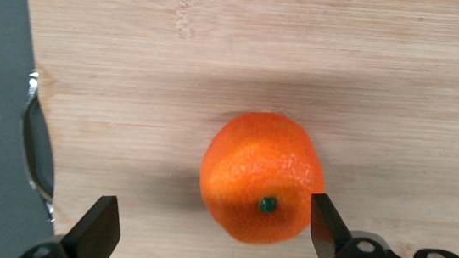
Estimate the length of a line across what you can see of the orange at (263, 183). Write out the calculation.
True size ≈ 7.0 cm
Endpoints: (232, 120), (290, 238)
Apparent size = sqrt((290 - 232)^2 + (238 - 120)^2) = 131 px
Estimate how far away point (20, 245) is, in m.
0.25
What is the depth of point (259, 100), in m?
0.20
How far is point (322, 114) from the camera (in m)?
0.20
